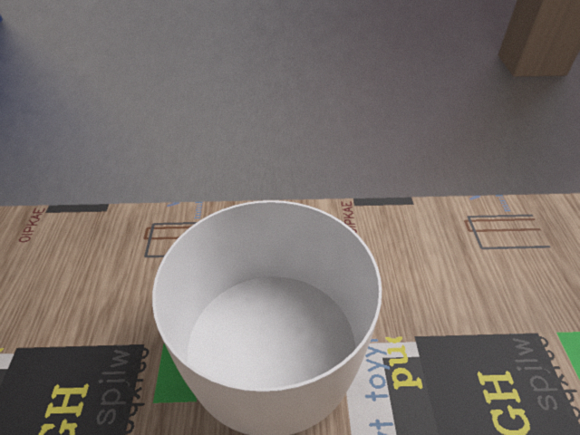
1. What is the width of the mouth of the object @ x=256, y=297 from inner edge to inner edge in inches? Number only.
5.1
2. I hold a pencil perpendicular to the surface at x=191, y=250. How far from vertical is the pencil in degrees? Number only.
88
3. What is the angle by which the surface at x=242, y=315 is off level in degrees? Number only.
0
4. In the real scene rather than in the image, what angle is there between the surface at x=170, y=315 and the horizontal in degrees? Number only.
87
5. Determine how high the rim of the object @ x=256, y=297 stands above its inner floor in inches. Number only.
3.1
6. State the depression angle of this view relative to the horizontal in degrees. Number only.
46
